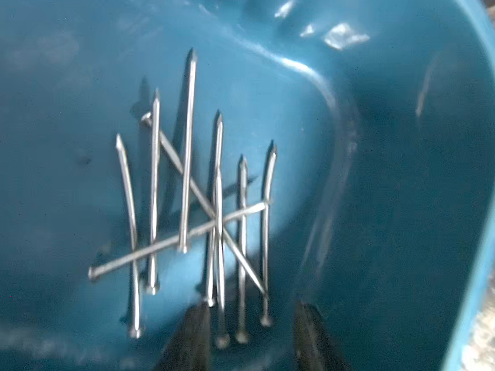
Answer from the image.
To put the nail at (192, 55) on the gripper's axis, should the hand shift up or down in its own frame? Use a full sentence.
To aim directly at the nail at (192, 55), the end effector must shift, in its own frame, up.
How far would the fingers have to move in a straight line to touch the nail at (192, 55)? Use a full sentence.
The Euclidean distance from the gripper fingertips to the nail at (192, 55) is 0.095 metres.
